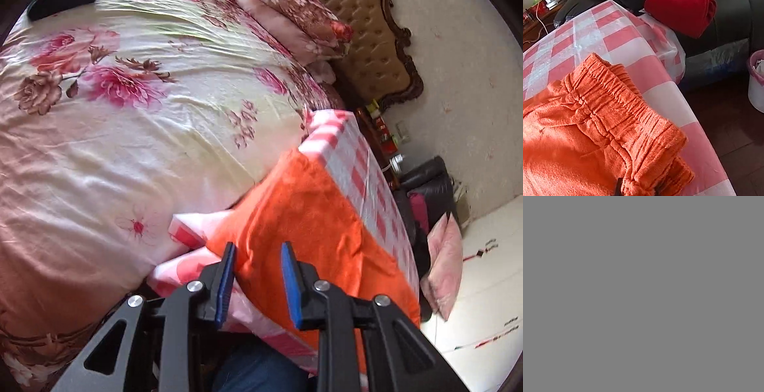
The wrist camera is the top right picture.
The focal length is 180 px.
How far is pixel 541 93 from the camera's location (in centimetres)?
19.0

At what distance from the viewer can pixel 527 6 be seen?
45.67 inches

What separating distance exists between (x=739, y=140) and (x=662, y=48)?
0.497 meters

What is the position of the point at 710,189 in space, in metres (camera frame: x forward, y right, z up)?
(0.112, 0.049, -0.063)

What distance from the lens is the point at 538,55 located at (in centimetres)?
39.6

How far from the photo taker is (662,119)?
11.7 centimetres

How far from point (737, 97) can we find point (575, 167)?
872mm

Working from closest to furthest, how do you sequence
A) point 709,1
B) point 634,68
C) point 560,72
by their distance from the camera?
1. point 634,68
2. point 560,72
3. point 709,1

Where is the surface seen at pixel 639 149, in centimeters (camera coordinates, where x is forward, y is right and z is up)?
(11.2, -0.3, -3.2)

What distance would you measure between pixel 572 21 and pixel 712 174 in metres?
0.499

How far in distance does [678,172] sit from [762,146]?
0.730 m

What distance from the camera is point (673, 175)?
116mm

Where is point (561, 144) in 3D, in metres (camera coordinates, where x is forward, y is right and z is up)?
(0.151, -0.074, -0.040)

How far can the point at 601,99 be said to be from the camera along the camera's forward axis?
0.151 metres

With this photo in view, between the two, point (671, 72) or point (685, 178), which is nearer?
point (685, 178)

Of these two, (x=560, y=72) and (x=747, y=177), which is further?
(x=747, y=177)

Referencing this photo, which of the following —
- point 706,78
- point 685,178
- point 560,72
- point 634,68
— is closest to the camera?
point 685,178

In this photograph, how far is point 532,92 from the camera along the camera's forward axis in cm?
28.5

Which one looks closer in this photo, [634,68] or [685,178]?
[685,178]

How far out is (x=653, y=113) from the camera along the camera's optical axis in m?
0.126

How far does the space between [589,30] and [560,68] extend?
11.3 centimetres

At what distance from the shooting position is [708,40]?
66.2 cm

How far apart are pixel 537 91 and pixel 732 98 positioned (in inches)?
32.71
